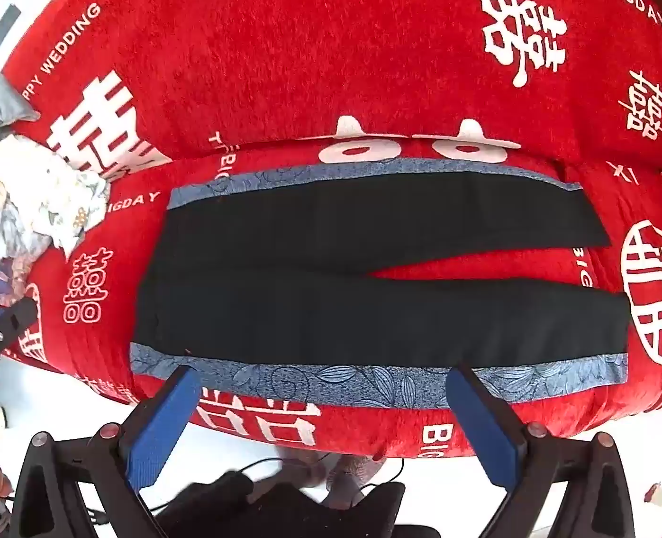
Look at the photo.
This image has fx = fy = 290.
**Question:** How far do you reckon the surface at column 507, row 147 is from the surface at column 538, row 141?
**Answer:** 6cm.

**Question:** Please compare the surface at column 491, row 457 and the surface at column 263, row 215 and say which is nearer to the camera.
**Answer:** The surface at column 491, row 457.

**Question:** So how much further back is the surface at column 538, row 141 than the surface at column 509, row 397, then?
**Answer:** 12cm.

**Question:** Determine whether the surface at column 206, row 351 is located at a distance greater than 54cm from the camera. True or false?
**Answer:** False.

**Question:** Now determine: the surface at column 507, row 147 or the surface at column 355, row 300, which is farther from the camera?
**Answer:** The surface at column 507, row 147.

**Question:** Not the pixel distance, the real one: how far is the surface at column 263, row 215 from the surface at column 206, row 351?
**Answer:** 22cm.

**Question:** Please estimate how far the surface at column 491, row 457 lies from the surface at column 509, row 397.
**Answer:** 26cm.

